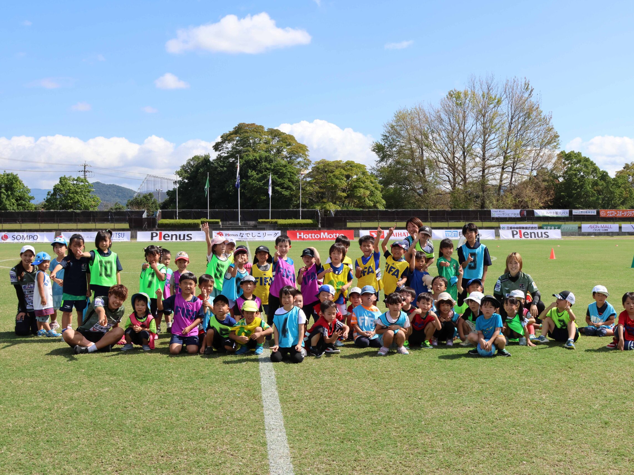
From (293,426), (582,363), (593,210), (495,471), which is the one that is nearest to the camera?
(495,471)

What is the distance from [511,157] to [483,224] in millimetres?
9831

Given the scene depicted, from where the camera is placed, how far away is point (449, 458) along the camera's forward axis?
3.59 meters

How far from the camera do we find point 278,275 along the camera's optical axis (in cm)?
687

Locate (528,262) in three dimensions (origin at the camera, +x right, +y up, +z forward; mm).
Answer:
(7539, -904, 18073)

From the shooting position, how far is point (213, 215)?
5132 centimetres

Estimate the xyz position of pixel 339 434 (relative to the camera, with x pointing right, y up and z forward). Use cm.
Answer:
(18, -155, 401)

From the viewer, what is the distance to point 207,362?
613 cm

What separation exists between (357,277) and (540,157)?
51.5 metres

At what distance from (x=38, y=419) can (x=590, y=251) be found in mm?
24783

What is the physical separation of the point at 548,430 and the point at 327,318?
2.99 meters

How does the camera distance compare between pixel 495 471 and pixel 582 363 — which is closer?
pixel 495 471

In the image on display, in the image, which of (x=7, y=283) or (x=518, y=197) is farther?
(x=518, y=197)

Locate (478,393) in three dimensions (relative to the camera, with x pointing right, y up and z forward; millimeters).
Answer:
(1573, -1512, 4926)

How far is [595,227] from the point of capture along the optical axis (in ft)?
137

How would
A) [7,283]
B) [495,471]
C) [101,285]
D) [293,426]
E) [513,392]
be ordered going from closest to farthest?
[495,471] → [293,426] → [513,392] → [101,285] → [7,283]

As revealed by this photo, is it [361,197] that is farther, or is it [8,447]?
[361,197]

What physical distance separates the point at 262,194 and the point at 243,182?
3395 millimetres

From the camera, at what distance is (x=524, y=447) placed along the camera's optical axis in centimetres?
375

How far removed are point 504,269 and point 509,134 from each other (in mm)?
40073

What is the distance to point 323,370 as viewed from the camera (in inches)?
228

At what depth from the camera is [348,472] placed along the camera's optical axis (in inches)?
134

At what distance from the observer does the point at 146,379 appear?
17.9 ft
